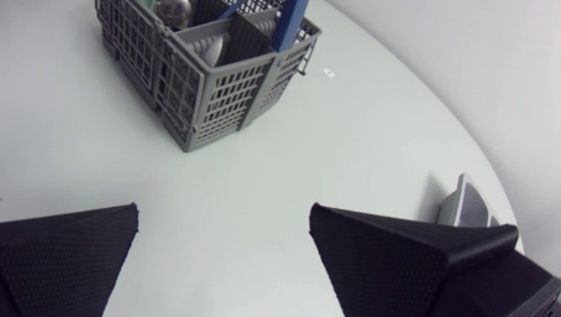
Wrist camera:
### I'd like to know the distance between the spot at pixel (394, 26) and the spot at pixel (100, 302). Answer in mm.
I get 701 millimetres.

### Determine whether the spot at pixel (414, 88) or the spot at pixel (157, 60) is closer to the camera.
The spot at pixel (157, 60) is nearer the lens.

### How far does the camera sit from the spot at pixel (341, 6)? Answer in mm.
Estimated at 618 millimetres.

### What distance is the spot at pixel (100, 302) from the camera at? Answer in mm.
About 65 millimetres.

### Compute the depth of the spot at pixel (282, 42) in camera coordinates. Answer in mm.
I'd estimate 202 millimetres.

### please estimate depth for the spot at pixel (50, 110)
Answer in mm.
The spot at pixel (50, 110) sits about 222 millimetres away.

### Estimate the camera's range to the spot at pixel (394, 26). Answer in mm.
Approximately 575 millimetres.

